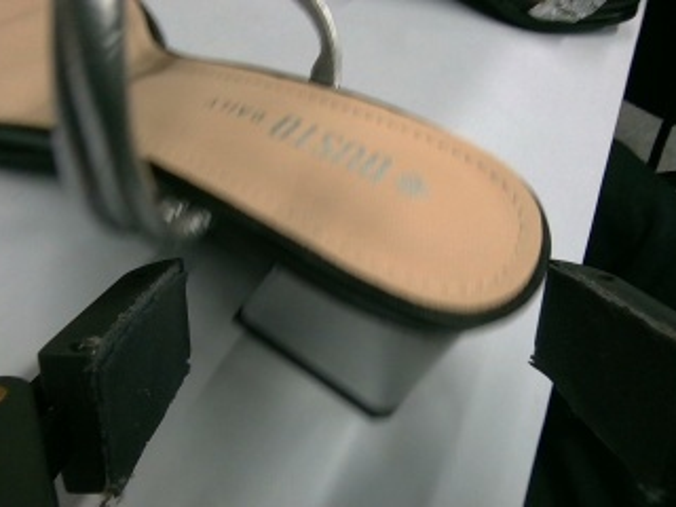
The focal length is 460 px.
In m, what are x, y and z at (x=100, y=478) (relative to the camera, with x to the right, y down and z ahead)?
(-0.034, 0.032, 0.064)

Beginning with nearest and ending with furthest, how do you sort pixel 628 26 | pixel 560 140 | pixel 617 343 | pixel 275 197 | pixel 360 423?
1. pixel 617 343
2. pixel 275 197
3. pixel 360 423
4. pixel 560 140
5. pixel 628 26

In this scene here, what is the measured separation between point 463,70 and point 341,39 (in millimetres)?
63

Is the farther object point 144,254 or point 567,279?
point 144,254

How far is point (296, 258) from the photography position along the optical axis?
94mm

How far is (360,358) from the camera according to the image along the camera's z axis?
13.2cm

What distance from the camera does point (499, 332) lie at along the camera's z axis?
0.487 feet

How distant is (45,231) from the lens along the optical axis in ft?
0.42

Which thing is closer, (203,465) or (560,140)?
(203,465)

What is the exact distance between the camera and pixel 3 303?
0.12 metres

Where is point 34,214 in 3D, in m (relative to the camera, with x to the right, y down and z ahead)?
(-0.089, -0.012, 0.131)

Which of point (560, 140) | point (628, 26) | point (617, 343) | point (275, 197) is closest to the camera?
point (617, 343)

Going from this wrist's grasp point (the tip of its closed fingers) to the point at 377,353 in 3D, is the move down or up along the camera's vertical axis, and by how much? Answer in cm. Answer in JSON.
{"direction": "down", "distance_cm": 2.2}

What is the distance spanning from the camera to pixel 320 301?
0.455ft

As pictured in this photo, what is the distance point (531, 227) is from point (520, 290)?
0.01m

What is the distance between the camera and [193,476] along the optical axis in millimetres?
106

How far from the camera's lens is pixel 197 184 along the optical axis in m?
0.10

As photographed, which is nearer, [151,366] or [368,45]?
[151,366]

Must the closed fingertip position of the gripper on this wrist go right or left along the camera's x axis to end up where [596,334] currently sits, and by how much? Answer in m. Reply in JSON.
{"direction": "right", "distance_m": 0.039}

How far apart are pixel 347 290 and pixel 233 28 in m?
0.16

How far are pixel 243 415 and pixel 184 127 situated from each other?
0.07m

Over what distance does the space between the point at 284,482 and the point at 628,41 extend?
33.1 centimetres

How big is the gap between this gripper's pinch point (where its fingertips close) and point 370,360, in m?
0.03

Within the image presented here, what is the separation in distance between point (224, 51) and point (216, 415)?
0.492ft

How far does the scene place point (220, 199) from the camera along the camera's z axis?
10.0 centimetres

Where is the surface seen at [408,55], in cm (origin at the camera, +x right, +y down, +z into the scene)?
(3.4, -9.6, 22.4)

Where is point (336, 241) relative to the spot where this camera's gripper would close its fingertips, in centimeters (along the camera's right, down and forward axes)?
(-0.6, -1.0, -1.9)
